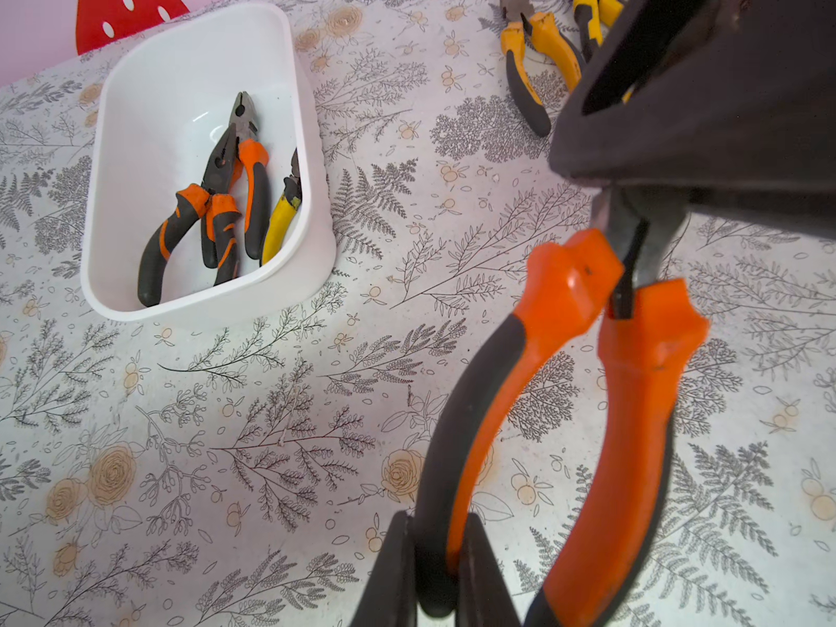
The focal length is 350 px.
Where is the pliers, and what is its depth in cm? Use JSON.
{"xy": [527, 22], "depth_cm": 27.9}
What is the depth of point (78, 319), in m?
0.29
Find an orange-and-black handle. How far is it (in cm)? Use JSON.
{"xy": [193, 199], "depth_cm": 26.8}
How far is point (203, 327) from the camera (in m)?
0.26
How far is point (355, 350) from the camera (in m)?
0.24
